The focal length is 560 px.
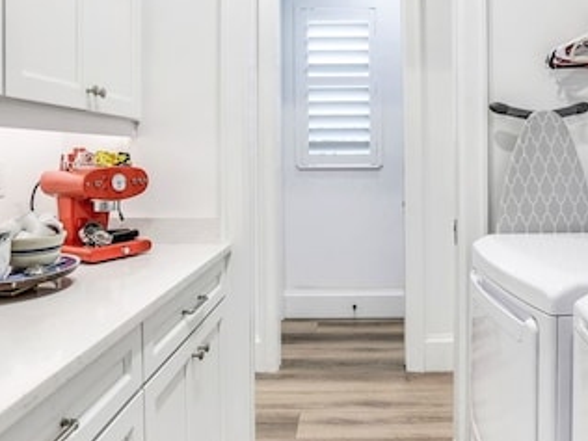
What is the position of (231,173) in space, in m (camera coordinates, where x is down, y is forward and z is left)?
(-0.18, 2.05, 0.22)

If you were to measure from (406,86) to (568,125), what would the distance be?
1115 mm

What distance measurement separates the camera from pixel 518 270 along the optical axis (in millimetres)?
1334

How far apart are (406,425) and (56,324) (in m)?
1.77

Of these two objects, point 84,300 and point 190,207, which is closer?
point 84,300

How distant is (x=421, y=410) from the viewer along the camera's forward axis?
2.60 meters

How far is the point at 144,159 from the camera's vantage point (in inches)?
83.0

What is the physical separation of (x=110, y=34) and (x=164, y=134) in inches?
16.1

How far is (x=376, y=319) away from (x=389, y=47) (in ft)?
6.12

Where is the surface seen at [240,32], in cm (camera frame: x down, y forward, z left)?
(-68, 199, 19)

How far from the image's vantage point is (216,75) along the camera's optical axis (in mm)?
2029

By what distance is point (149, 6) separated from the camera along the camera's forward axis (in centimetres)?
203

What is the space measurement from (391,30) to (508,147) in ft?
6.53

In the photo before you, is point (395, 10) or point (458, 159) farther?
point (395, 10)

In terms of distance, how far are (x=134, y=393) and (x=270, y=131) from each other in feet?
6.14

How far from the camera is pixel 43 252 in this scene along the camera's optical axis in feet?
4.62

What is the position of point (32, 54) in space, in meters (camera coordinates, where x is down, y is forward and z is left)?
(-0.41, 1.41, 0.63)

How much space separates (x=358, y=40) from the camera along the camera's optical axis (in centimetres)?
366

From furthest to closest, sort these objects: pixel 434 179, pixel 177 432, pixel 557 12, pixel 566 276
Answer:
1. pixel 434 179
2. pixel 557 12
3. pixel 177 432
4. pixel 566 276

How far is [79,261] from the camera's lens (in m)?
1.54

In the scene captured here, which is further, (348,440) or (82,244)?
(348,440)

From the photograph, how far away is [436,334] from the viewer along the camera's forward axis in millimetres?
3008

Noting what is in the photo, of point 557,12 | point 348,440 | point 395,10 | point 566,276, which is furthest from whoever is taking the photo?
point 395,10
